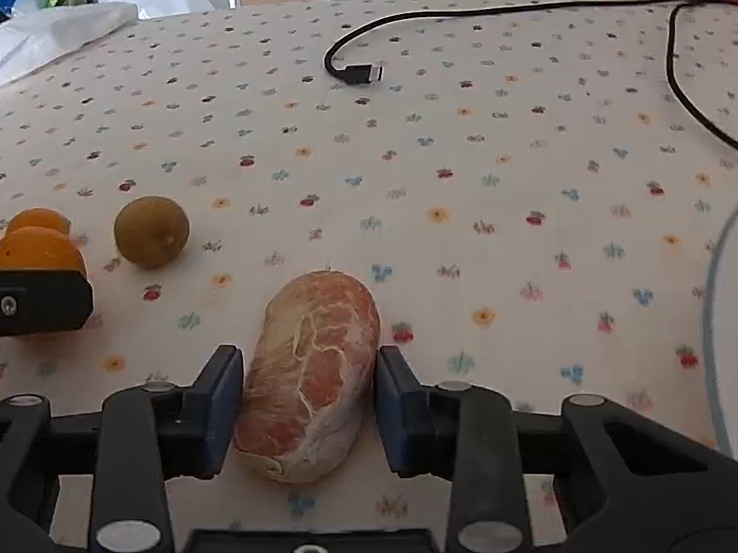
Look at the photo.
- Is the brown fruit @ (153, 224) closest to the right or left edge of the photo?
- Left.
- Where should a robot be, left or right of the brown fruit @ (153, 224), to pull it away from the side edge of the picture it's nearest?
- Right.
